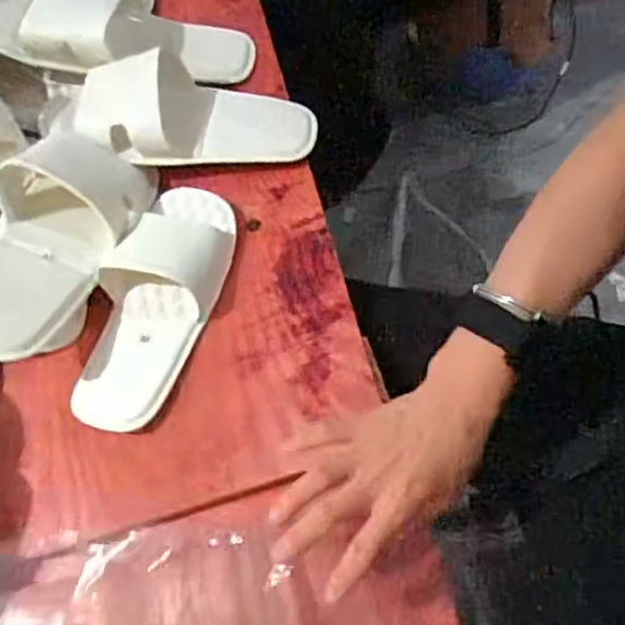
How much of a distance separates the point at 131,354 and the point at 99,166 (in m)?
0.178

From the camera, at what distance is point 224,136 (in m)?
0.659

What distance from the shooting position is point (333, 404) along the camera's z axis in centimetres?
56.1

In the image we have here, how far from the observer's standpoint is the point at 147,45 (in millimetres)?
671

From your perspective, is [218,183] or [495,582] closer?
[495,582]

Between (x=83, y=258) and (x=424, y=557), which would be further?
(x=83, y=258)

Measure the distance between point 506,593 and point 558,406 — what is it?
13.1 centimetres

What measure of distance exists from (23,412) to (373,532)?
0.314 metres

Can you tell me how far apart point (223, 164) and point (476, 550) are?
1.310 ft

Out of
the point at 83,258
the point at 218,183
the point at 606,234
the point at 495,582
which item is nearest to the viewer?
the point at 606,234

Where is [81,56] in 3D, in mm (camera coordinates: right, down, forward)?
(-222, -249, 668)

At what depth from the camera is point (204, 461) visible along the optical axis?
55.8cm

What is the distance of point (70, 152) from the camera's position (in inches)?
24.56

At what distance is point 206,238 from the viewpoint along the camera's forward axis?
617 millimetres

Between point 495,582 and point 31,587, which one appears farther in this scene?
point 31,587

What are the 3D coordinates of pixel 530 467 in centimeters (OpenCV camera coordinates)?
(15.7, 11.0, 49.6)

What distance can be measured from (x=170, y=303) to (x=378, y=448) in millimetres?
243

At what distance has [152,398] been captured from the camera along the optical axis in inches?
22.80

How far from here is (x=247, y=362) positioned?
58.4cm

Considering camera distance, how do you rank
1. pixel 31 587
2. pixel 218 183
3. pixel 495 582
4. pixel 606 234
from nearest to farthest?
1. pixel 606 234
2. pixel 495 582
3. pixel 31 587
4. pixel 218 183

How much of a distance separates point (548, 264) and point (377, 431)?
0.155 metres

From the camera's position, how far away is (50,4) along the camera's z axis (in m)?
0.667

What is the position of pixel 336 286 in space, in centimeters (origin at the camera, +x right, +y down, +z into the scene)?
(2.2, -2.4, 60.2)
